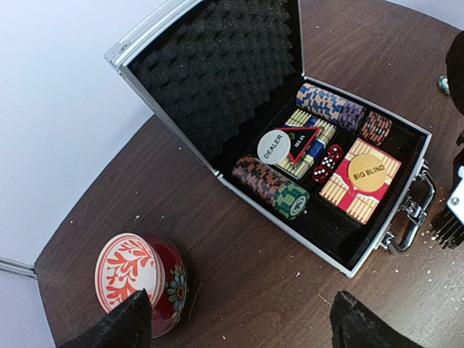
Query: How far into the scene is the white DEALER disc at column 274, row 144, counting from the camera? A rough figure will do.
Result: About 31 centimeters.
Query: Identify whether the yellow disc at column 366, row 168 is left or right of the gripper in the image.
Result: Right.
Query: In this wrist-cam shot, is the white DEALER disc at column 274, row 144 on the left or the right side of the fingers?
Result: Right.
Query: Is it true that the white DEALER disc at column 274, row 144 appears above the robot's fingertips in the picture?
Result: Yes.
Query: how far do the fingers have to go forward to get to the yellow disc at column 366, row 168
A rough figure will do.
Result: About 18 centimeters.
